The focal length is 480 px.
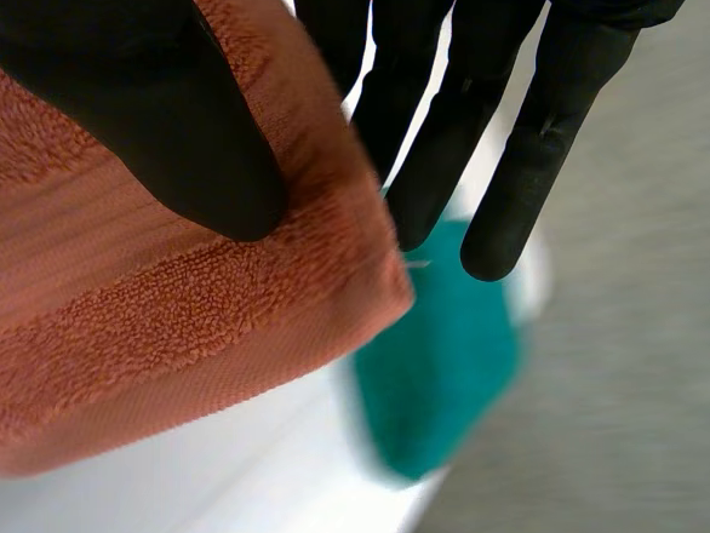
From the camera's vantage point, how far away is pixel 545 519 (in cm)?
84.9

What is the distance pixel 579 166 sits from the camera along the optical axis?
590mm

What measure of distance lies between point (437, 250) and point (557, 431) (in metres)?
0.613

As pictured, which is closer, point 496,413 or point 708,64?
point 708,64

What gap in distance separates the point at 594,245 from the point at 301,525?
19.93 inches

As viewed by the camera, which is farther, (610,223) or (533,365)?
(533,365)

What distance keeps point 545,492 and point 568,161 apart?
0.572 m

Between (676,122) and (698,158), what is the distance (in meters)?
0.045

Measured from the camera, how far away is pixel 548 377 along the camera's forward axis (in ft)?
2.416

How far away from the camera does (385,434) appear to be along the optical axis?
316 millimetres

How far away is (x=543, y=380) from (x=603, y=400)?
3.36 inches

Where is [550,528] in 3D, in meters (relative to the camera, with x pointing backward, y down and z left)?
(-0.854, 0.467, -0.348)

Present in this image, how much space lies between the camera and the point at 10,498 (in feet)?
0.613

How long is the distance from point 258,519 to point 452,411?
13.2cm

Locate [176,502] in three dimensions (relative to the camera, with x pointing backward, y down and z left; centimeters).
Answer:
(-23.7, 11.9, 9.0)

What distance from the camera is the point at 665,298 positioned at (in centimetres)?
59.5

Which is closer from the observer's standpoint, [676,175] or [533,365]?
[676,175]

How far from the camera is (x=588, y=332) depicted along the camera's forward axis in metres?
0.670

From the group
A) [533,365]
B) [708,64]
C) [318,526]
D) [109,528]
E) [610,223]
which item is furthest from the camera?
[533,365]

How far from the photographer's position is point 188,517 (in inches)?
9.53

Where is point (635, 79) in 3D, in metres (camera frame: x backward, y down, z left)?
(-0.524, -0.205, -0.306)

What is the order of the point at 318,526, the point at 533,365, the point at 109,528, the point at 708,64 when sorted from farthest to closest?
the point at 533,365 > the point at 708,64 > the point at 318,526 > the point at 109,528

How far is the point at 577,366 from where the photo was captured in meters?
0.701
